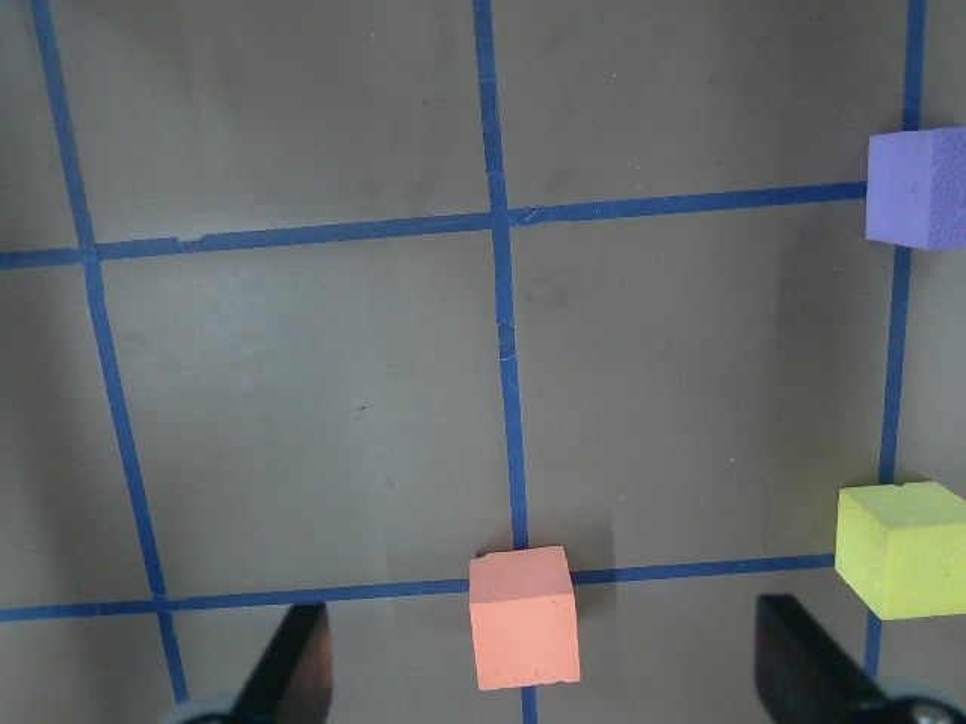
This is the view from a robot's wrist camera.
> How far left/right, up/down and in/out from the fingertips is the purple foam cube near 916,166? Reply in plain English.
Go 21.0 cm right, 14.0 cm up and 21.1 cm forward.
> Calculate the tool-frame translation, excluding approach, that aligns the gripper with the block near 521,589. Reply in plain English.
The sideways and vertical offset from the gripper's axis to the block near 521,589 is 0.8 cm right and 10.0 cm down.
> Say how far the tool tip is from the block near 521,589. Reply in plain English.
26.7 cm from the fingertips.
